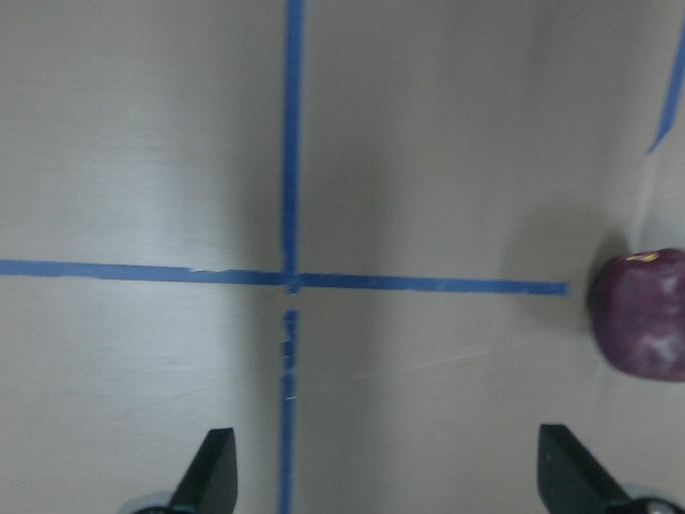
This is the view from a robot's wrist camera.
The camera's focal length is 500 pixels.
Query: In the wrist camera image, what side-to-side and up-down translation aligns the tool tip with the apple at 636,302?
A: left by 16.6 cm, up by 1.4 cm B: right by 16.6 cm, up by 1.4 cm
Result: B
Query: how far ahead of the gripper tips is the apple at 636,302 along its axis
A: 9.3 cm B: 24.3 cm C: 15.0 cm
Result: C
